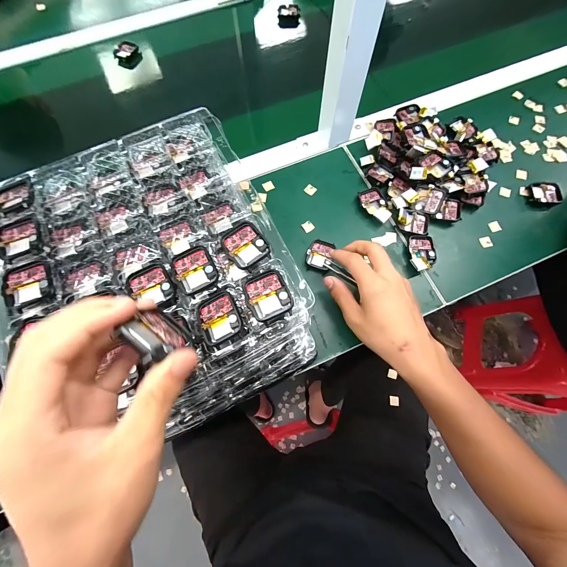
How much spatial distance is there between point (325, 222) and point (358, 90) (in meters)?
0.18

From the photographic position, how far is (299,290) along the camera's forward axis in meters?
0.25

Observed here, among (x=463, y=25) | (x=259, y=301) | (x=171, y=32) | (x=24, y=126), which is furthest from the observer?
(x=463, y=25)

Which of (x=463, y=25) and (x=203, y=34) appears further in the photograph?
(x=463, y=25)

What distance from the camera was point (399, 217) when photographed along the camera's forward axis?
382mm

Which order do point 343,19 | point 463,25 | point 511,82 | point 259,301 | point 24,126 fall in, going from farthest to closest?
point 463,25
point 24,126
point 511,82
point 343,19
point 259,301

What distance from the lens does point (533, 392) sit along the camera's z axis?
795 millimetres

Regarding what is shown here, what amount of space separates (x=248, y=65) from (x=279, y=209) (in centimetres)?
55.0

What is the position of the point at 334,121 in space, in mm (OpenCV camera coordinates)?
(77, -243, 396)

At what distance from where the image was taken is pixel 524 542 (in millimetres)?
285

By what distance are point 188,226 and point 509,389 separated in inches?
43.14

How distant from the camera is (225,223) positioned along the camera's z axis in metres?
0.28

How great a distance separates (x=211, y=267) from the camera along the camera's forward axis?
246mm

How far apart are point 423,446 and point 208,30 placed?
3.239 feet

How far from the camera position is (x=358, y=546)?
0.30 metres

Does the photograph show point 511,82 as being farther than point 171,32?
No

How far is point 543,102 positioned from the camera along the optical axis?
0.46 meters

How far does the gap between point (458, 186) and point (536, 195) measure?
13.9 centimetres

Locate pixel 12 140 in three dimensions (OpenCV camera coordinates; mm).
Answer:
(-872, -459, 850)

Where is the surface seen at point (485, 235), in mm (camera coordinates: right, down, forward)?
(299, -71, 392)

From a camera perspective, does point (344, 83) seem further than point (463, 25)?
No

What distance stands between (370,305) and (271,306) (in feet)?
0.37

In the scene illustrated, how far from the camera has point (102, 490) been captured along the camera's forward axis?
0.418ft
